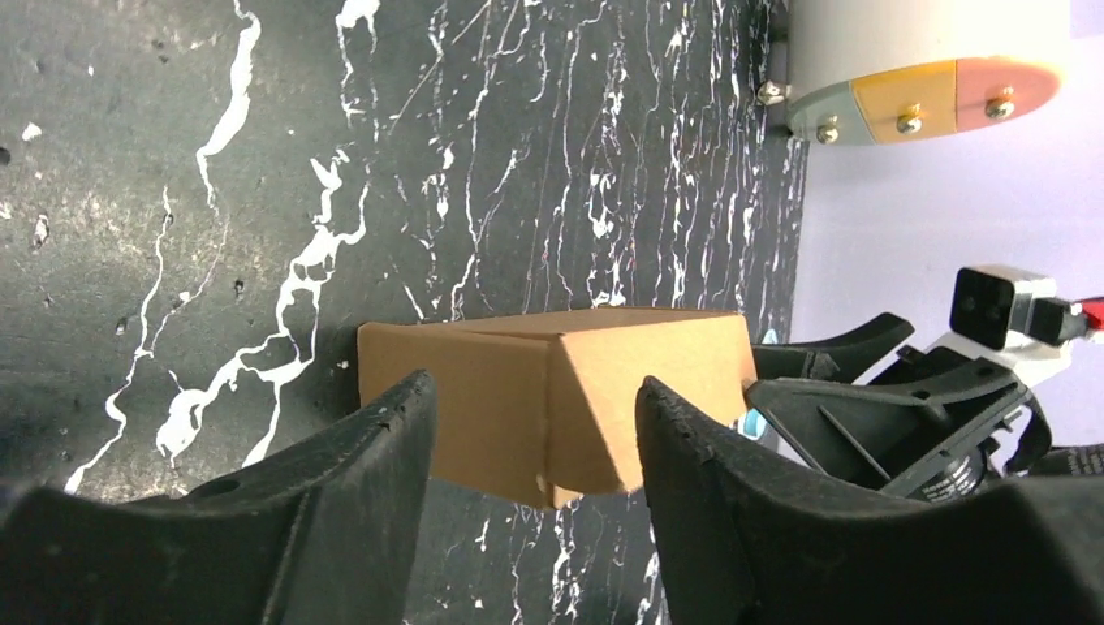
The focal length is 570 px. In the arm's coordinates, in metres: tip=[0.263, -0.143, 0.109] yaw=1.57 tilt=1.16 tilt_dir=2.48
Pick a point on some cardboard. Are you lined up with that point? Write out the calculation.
Cardboard: pixel (538, 374)
Going straight down, the gripper lands at: (318, 356)
Error right in the picture ≈ 0.016 m
Error up in the picture ≈ 0.000 m
Picture right, in the arm's axes = (cos(yaw), sin(yaw)) = (cos(1.57), sin(1.57)) = (0.001, 1.000)
Picture up, in the arm's axes = (-sin(yaw), cos(yaw)) = (-1.000, 0.001)
Move = error right × picture right + error up × picture up = 0.016 × (0.001, 1.000) + 0.000 × (-1.000, 0.001) = (0.000, 0.016) m
Target = tip + move = (0.263, -0.143) + (0.000, 0.016) = (0.263, -0.127) m
Distance to move = √(0.000² + 0.016²) = 0.016 m
Lined up (within 0.02 m)? 0.016 < 0.02, so yes
